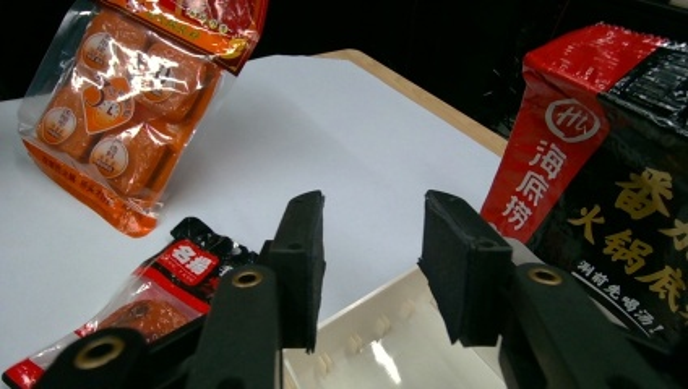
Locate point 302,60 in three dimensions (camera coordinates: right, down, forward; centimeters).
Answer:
(-7.0, -23.1, 60.9)

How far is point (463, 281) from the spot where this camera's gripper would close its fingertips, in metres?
0.043

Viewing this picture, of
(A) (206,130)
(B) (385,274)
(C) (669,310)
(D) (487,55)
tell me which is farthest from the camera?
(D) (487,55)

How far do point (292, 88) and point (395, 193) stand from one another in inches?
10.22

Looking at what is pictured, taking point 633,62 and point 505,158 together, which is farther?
point 505,158

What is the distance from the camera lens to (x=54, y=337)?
0.789 feet

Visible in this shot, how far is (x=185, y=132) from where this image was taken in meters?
0.303

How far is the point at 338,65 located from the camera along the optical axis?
0.607 m

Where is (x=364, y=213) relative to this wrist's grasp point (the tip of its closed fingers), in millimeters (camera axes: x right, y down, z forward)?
(12, 12, 240)

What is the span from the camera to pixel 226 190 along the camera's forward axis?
36.1 centimetres

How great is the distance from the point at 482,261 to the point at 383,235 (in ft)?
0.863

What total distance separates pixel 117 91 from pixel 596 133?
1.141 feet

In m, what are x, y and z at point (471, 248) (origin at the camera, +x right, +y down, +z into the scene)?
(0.026, 0.011, 0.072)

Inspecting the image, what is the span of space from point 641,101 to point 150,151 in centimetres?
32.9

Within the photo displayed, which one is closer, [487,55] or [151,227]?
[151,227]

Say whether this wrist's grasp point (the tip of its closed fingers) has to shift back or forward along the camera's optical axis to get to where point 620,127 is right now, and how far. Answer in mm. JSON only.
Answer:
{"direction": "forward", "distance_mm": 39}

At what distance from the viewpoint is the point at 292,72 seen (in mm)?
574

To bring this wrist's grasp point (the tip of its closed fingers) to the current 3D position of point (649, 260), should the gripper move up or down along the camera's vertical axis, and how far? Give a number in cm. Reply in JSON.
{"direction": "down", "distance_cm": 2.3}

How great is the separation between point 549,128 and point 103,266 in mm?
334

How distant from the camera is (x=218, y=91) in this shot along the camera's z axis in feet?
0.988

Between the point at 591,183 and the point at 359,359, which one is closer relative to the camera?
the point at 591,183

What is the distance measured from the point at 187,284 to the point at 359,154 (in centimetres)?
24.0

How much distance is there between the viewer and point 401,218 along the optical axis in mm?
352

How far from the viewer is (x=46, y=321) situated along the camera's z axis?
248 millimetres

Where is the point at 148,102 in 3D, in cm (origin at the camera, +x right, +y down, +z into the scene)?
(-16.6, -7.8, 29.8)

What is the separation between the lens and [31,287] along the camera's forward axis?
0.873 feet

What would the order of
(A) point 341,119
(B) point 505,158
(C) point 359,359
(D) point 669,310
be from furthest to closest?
(A) point 341,119 → (C) point 359,359 → (B) point 505,158 → (D) point 669,310
